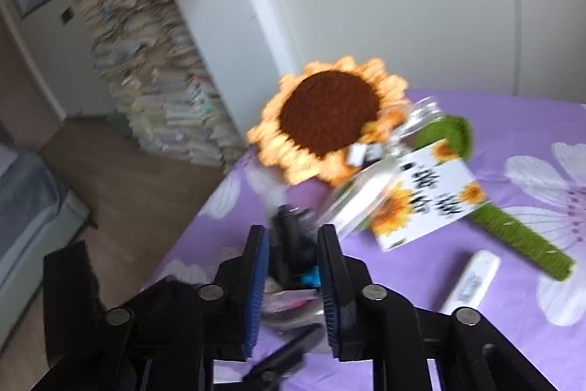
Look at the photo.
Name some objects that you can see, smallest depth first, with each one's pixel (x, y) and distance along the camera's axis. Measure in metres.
white plastic device: [472, 285]; 0.202 m
white sunflower card: [434, 189]; 0.271 m
crochet sunflower: [306, 129]; 0.355 m

